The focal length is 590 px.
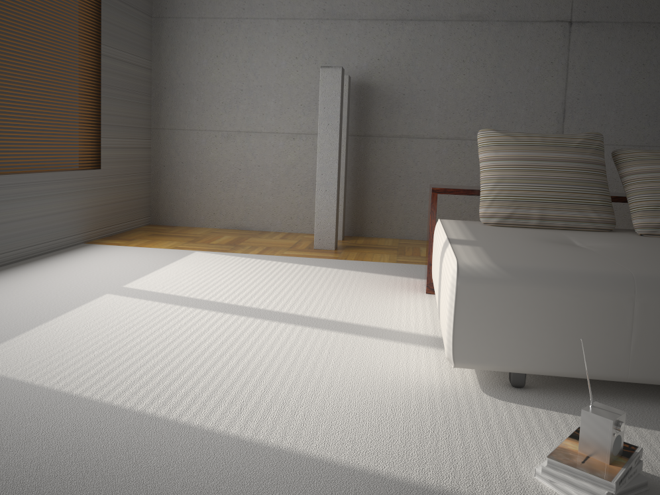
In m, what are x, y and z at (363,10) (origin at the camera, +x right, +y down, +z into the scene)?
(0.35, -2.49, 5.99)

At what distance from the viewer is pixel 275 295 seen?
379 cm

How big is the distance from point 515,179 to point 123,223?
4134mm

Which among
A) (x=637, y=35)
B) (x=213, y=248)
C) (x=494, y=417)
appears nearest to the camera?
(x=494, y=417)

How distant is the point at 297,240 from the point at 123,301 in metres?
2.66

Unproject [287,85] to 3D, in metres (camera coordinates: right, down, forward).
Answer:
(-0.46, -1.76, 6.23)

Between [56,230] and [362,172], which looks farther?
[362,172]

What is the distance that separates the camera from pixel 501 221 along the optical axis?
3496 millimetres

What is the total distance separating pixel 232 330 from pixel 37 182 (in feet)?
8.41

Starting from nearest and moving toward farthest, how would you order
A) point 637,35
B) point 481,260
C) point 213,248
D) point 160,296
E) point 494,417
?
point 494,417 → point 481,260 → point 160,296 → point 213,248 → point 637,35

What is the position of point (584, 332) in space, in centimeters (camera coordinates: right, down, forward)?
(98, 33, 229)

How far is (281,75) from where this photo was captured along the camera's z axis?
6224 millimetres

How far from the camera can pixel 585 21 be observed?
5723mm

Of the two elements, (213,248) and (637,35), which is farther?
(637,35)

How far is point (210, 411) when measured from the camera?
84.4 inches

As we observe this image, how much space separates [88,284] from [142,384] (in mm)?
1760

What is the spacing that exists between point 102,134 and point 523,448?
4819 millimetres

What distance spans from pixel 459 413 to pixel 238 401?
2.69 ft

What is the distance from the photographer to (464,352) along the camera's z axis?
7.77 feet

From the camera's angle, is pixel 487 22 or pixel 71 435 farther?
pixel 487 22

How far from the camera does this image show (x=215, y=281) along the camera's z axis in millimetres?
4078

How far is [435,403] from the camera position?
2277 millimetres

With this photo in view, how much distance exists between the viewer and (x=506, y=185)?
139 inches
